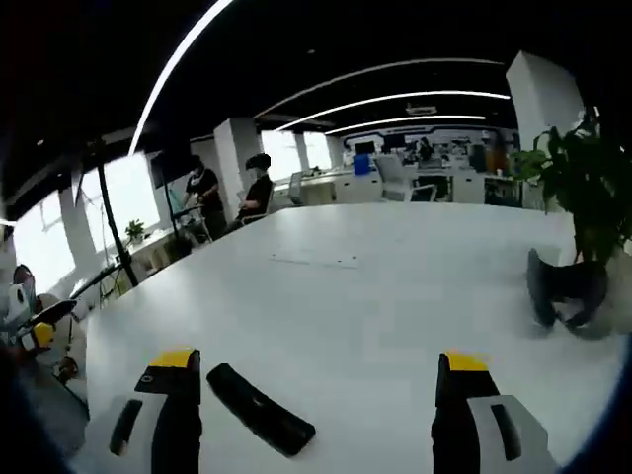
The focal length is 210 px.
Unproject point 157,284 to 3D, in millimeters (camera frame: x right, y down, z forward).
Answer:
(-522, 102, 531)

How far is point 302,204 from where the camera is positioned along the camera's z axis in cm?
289.8

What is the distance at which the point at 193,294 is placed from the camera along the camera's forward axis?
428mm

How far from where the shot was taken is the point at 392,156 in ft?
5.316

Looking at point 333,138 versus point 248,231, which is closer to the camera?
point 248,231

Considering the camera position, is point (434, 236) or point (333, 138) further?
point (333, 138)

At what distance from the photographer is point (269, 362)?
227 millimetres

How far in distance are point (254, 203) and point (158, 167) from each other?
1.101 metres

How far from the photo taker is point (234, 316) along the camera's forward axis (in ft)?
1.076

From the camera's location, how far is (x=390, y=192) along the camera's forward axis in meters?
1.914

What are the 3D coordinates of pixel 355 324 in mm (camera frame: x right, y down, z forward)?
(51, 95, 265)

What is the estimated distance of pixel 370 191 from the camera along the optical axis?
2.340 m

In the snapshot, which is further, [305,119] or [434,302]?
[305,119]

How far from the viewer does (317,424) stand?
146mm

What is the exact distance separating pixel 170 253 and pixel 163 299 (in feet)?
7.071

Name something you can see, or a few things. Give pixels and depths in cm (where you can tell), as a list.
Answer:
- dark pot (565, 288)
- potted green plant (578, 188)
- slim black remote control (260, 410): 15.4 cm
- white table (395, 296): 29.7 cm

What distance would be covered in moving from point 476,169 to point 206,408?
3.229 metres

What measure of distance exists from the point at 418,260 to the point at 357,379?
275 mm
